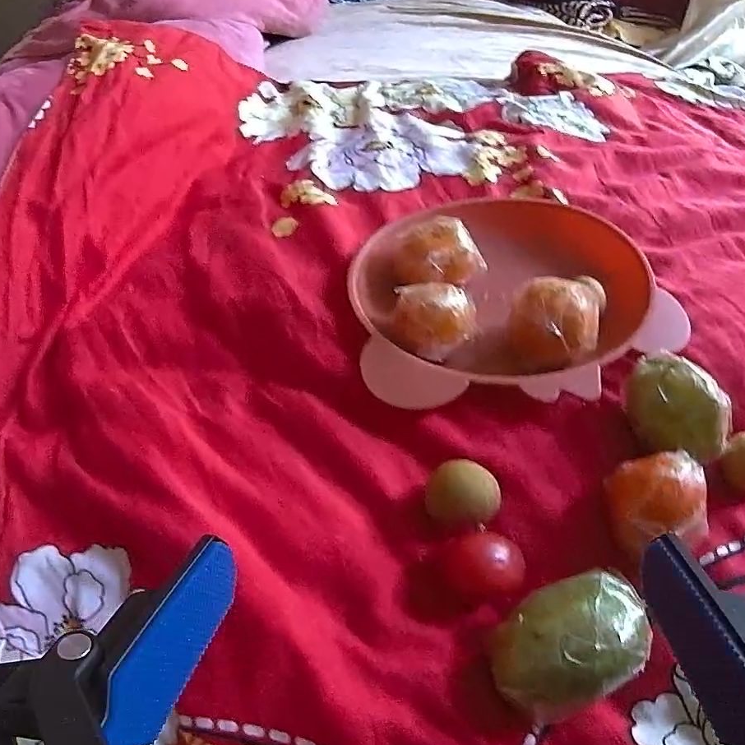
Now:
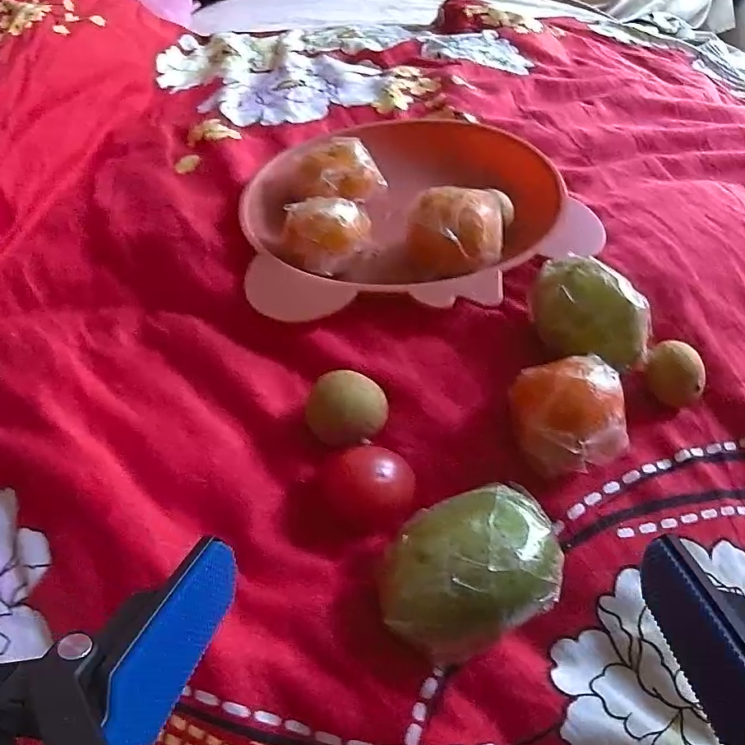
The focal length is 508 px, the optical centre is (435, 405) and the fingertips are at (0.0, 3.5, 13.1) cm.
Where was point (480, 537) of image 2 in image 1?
[588, 619]
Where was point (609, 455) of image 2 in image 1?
[692, 541]
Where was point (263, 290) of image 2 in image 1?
[380, 376]
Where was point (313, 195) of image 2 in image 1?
[422, 279]
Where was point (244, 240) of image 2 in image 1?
[355, 319]
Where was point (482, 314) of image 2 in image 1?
[581, 405]
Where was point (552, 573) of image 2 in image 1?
[644, 649]
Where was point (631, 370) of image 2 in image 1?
[711, 460]
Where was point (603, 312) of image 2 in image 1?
[692, 412]
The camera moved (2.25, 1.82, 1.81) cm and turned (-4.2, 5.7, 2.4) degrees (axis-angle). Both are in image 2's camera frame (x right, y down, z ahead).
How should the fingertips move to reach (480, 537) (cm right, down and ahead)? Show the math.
In image 1: (588, 619)
Lens distortion: too large to triangulate
Estimated depth ≈ 12.8 cm
Right of the camera = (x − centre x) × depth / focal length = (480 − 435) × 12.8 / 508 = 1.1 cm
Down from the camera = (y − centre y) × depth / focal length = (537 − 405) × 12.8 / 508 = 3.3 cm
From the fingertips = (right, down, depth) − fingertips = (1.1, 3.3, 12.8) − (0.0, 3.5, 13.1) = (1.1, -0.2, -0.3) cm
Between the fingers? yes
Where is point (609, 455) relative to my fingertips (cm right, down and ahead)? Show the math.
In image 1: (692, 541)
Lens distortion: too large to triangulate
Estimated depth ≈ 15.7 cm
Right of the camera ≈ 5.6 cm
Down from the camera ≈ 1.6 cm
From the fingertips = (right, down, depth) − fingertips = (5.6, 1.6, 15.7) − (0.0, 3.5, 13.1) = (5.6, -1.9, 2.6) cm
Between the fingers? no
